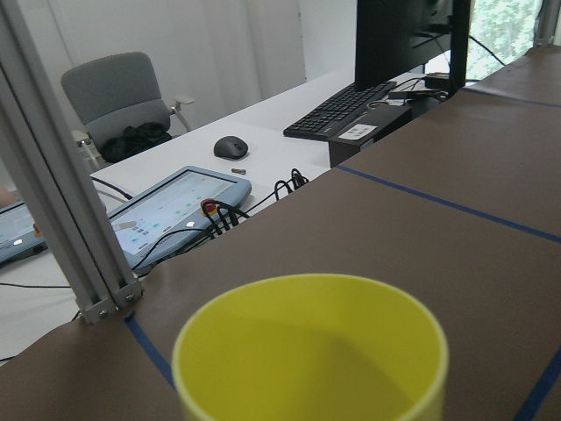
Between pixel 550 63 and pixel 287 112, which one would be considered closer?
pixel 550 63

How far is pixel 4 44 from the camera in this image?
1.082 ft

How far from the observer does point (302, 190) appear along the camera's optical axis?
2.092ft

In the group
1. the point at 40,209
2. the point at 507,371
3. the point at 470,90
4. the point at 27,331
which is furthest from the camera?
the point at 470,90

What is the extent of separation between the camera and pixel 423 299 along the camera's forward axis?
417 mm

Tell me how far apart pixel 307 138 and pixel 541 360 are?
2.606 ft

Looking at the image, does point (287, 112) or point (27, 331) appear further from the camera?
point (287, 112)

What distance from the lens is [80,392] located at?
38.7 centimetres

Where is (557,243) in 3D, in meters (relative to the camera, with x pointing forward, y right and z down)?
(0.451, 0.308, 0.035)

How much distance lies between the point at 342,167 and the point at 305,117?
50.1 centimetres

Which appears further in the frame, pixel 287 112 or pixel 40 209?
pixel 287 112

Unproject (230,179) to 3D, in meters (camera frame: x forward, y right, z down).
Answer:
(0.873, -0.108, -0.071)

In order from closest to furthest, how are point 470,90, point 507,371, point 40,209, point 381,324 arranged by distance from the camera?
point 381,324 → point 507,371 → point 40,209 → point 470,90

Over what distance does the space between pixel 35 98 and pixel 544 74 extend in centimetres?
97.7

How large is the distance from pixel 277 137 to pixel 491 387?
859 millimetres

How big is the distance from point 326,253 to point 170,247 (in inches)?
12.10

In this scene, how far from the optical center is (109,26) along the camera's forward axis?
6.976 feet

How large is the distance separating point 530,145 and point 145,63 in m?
1.878

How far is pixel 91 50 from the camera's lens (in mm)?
2103

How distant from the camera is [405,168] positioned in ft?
2.116

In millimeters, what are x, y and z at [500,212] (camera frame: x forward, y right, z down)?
(514, 279, 1)

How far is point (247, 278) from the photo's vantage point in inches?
19.16

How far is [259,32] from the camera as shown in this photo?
2.262m
